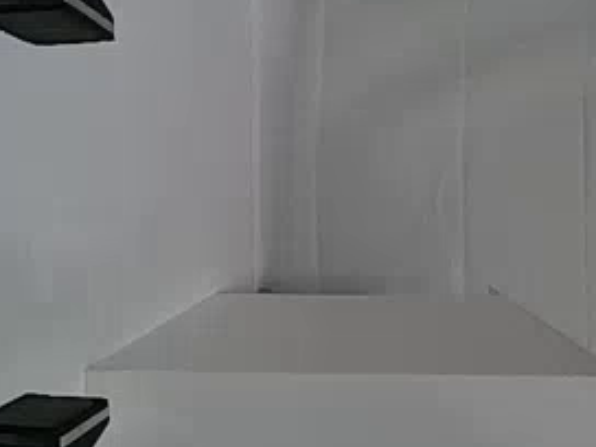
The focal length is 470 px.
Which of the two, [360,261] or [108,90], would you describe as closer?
[108,90]

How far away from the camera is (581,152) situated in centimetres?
84.8

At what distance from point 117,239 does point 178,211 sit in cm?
14.0

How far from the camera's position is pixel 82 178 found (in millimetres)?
377

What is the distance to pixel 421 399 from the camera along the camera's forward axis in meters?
0.338

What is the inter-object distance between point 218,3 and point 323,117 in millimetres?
291

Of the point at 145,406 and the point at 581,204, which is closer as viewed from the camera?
the point at 145,406

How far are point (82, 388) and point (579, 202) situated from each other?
0.860 meters

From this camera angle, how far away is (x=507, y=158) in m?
0.869

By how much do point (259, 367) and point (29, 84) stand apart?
25.3 cm

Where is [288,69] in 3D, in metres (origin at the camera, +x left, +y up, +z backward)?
(0.018, 0.300, -0.920)

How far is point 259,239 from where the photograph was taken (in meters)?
0.928

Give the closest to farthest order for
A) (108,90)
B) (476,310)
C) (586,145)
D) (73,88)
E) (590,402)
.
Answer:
(590,402) < (73,88) < (108,90) < (476,310) < (586,145)

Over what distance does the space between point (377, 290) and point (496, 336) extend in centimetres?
48.3

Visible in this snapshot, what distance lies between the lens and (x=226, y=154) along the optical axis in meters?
0.738

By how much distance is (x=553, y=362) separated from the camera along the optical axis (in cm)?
35.2

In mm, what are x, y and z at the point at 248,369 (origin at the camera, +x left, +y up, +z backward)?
(37, -111, -366)

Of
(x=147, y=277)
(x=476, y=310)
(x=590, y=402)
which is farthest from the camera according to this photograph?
(x=476, y=310)

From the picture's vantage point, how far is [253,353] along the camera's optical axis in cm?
40.2

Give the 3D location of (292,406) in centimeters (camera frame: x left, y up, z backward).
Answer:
(0.3, -13.5, -35.3)

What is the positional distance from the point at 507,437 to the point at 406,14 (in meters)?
0.795

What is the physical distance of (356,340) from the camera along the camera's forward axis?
42.7 cm
